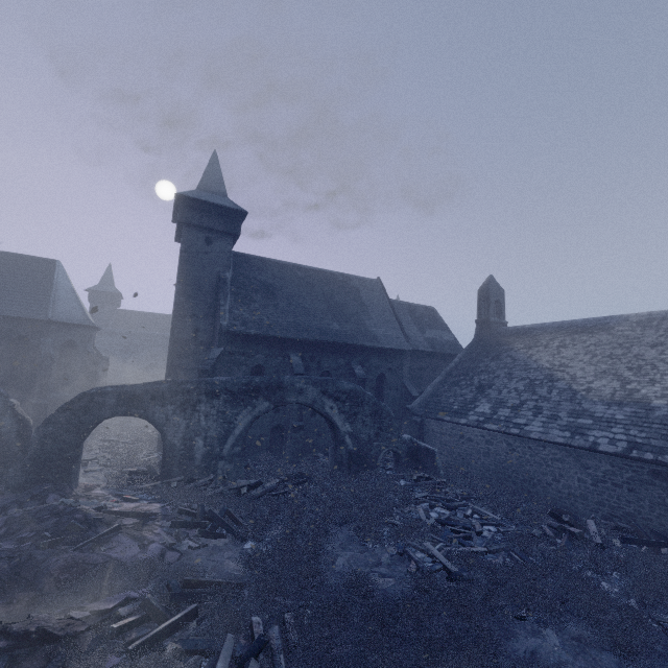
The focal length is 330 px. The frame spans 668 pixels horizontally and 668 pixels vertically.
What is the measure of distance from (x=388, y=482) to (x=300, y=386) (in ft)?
19.5

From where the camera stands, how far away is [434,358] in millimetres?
26031

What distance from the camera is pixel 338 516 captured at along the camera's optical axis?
11.6 meters

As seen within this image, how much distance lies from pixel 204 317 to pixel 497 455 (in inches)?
710

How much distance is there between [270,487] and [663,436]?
14.2 m

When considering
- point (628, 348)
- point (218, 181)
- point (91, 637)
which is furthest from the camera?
point (218, 181)

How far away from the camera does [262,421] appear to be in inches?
759

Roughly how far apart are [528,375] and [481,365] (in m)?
3.60

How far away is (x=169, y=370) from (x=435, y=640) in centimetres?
1798

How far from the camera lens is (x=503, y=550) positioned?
10008 millimetres

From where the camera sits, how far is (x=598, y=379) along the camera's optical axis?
15227mm

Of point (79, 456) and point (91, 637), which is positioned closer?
point (91, 637)

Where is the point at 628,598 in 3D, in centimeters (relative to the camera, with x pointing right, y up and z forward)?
(717, -644, 812)

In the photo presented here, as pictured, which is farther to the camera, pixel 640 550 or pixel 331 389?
pixel 331 389

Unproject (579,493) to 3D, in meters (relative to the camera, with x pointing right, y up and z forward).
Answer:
(9.65, -6.25, 13.11)

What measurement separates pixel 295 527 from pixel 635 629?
8.31 meters

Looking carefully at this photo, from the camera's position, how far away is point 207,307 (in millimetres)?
20812

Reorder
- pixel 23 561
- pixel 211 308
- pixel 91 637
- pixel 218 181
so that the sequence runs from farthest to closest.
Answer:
pixel 218 181
pixel 211 308
pixel 23 561
pixel 91 637

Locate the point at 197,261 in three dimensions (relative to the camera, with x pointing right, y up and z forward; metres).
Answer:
(-8.50, 4.53, 20.84)

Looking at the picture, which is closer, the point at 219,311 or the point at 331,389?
the point at 331,389

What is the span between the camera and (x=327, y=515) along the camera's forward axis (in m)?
11.5

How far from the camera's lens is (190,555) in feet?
29.3

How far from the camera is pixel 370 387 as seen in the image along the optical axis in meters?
22.7
